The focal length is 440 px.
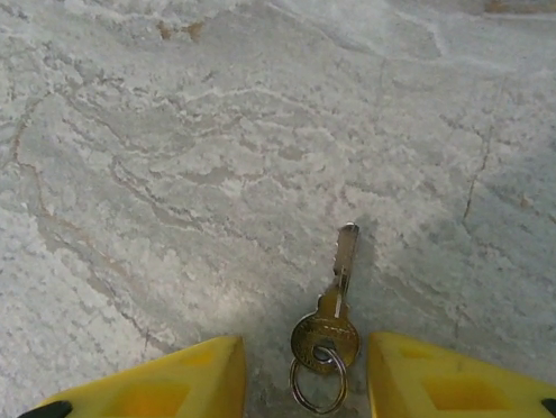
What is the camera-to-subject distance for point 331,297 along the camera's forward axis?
3.94 inches

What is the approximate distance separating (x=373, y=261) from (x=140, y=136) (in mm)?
64

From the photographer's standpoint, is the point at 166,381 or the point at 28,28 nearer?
the point at 166,381

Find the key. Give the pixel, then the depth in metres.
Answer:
(329, 317), 0.100 metres

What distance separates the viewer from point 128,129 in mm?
110

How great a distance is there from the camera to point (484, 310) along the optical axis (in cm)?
9.4

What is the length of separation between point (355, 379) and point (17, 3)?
0.414ft

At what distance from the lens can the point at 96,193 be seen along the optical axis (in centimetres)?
11.3

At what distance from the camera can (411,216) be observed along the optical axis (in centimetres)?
9.6

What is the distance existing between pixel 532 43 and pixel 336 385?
8.7 centimetres

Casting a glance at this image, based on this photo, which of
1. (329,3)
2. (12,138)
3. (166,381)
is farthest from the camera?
(12,138)

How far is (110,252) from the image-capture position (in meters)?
0.114

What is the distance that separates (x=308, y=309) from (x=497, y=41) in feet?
0.237

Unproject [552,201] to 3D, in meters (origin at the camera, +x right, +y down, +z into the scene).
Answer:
(0.058, -0.001, 0.089)

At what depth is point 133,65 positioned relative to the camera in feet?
0.354

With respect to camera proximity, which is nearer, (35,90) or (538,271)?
(538,271)

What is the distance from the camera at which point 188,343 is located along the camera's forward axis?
0.365ft

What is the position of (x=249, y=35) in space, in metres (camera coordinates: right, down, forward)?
(-0.006, -0.040, 0.100)
